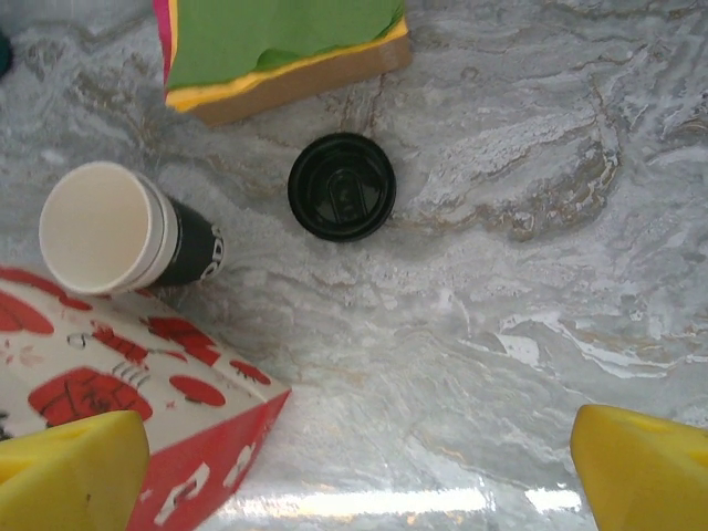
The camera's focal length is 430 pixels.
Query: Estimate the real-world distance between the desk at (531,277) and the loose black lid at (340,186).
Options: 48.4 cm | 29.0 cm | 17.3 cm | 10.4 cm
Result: 17.3 cm
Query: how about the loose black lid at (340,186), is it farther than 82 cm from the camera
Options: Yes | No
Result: No
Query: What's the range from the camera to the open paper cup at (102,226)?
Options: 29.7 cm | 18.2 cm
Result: 29.7 cm
